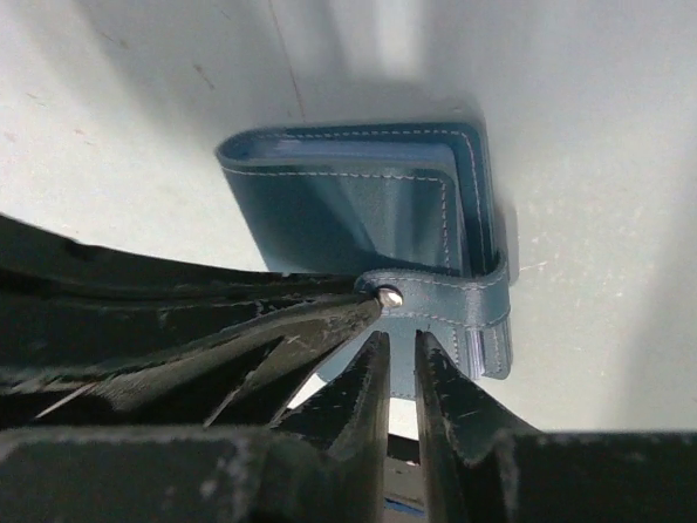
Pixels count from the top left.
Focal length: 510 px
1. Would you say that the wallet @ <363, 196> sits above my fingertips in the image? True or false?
True
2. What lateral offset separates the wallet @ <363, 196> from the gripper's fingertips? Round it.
Left by 1 centimetre
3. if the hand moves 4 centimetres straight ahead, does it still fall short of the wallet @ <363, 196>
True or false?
False
